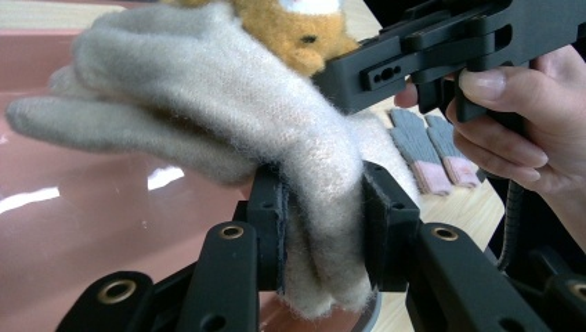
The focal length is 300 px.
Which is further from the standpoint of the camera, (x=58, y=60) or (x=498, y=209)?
(x=498, y=209)

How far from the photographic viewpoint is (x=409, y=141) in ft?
1.57

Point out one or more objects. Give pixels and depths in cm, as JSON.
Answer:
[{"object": "cream glove", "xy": [208, 104], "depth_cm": 10.8}]

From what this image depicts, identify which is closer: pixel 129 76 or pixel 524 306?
pixel 524 306

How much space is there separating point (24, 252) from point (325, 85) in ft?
0.66

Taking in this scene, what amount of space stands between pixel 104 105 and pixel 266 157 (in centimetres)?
6.9

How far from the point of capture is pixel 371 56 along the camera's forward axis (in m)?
0.12

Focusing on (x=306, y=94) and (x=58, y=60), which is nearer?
(x=306, y=94)

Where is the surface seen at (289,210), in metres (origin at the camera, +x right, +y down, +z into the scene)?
(-0.001, 0.014, 0.091)

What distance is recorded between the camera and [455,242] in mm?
65

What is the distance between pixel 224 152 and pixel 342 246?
0.06 metres

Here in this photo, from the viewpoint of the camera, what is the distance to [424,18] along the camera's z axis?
0.477 feet

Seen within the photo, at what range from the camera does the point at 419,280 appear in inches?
2.68

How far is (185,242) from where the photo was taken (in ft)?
0.76

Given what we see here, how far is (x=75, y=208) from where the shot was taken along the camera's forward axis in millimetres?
201

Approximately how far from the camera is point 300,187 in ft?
0.28

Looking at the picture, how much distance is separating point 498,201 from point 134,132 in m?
0.68

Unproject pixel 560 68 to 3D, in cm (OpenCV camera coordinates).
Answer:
(14.3, -5.2, 15.9)
